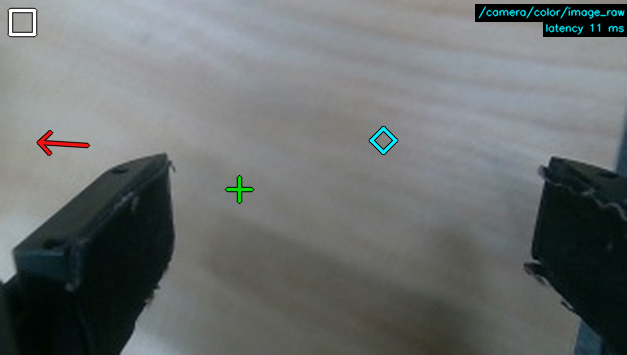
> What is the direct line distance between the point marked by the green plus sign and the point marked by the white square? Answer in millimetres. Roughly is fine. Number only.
85
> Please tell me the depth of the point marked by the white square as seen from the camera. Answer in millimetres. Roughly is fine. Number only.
136
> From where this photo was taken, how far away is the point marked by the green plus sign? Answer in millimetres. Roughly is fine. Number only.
128
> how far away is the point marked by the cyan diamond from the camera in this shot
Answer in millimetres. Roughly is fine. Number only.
128
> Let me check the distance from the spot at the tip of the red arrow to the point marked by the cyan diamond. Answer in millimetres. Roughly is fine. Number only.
98
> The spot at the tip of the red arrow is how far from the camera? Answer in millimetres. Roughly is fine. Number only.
130
